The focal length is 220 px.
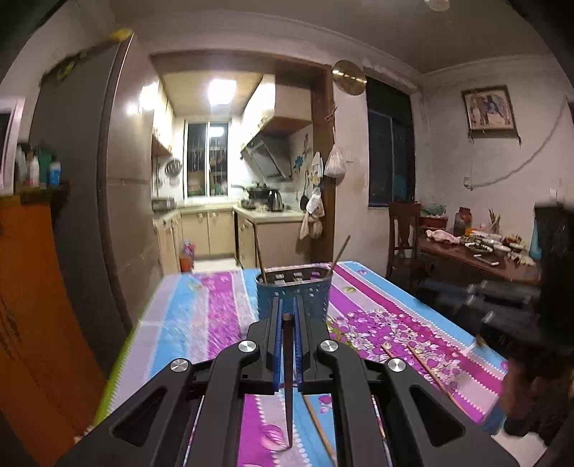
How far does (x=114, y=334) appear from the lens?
0.719 m

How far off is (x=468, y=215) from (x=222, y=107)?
11.474ft

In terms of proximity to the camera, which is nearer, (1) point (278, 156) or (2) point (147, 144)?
(2) point (147, 144)

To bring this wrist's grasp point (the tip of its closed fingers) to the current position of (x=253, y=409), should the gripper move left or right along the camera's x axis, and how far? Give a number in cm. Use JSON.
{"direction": "left", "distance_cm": 5.0}

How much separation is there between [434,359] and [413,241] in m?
1.976

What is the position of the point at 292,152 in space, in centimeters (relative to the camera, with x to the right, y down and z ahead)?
(7.4, -103.2, 233.4)

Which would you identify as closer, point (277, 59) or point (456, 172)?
point (277, 59)

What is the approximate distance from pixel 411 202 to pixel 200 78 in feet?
9.047

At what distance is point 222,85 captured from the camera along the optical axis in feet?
6.838

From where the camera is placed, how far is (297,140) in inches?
86.02

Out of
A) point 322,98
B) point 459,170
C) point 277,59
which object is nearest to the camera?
point 277,59

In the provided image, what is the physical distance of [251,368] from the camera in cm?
7.2

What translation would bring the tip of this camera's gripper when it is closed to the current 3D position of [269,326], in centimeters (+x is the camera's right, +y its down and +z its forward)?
(-0.7, 0.1, -3.6)

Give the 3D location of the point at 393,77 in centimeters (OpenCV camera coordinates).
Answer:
(113.8, -178.4, 163.5)

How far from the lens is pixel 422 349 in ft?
1.219

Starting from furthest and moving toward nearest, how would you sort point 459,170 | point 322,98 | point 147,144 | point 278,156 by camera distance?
point 278,156, point 459,170, point 322,98, point 147,144

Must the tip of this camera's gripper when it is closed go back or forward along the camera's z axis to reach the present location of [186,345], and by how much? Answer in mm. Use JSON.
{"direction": "forward", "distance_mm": 271}

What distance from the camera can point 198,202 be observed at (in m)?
3.311

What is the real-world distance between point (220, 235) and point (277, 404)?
3052 millimetres

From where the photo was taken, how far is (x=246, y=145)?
2782 mm

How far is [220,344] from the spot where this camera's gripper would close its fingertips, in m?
0.363

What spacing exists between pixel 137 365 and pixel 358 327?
19.52 inches

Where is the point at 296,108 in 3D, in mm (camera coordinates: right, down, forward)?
(90, -1208, 1697)

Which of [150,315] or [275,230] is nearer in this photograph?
[150,315]

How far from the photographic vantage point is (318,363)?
2.93 inches

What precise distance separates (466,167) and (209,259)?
354.7cm

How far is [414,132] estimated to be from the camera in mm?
1995
